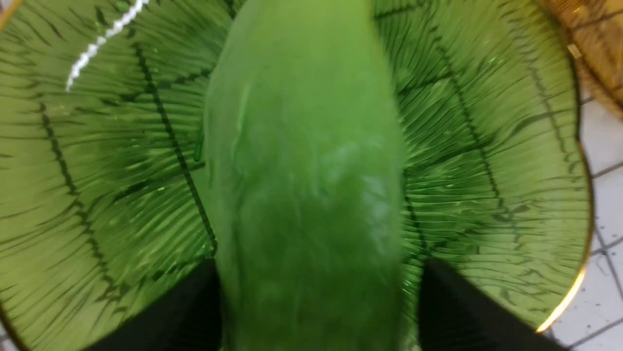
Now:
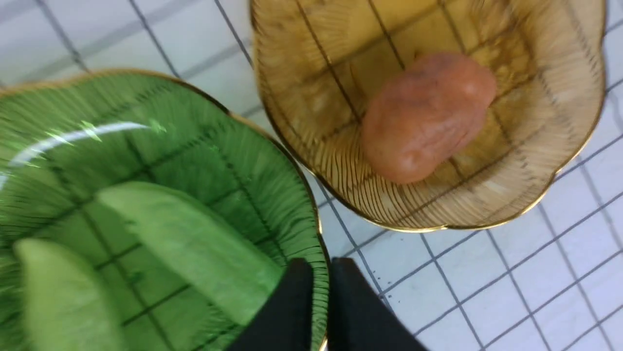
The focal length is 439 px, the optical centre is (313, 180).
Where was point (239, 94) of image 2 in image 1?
out of view
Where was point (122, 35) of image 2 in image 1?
out of view
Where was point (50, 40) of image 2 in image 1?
out of view
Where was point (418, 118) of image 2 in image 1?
out of view
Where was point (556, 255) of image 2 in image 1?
out of view
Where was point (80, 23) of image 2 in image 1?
out of view
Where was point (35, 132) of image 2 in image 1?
out of view
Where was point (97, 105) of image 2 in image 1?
out of view
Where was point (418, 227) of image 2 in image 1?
out of view
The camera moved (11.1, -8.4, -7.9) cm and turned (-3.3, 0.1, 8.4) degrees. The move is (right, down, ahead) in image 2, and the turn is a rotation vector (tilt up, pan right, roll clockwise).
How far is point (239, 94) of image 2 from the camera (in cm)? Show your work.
Same point in image 1: out of view, so can't triangulate
Depth ≈ 31.1 cm
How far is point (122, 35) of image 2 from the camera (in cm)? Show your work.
Same point in image 1: out of view, so can't triangulate
Depth ≈ 29.6 cm
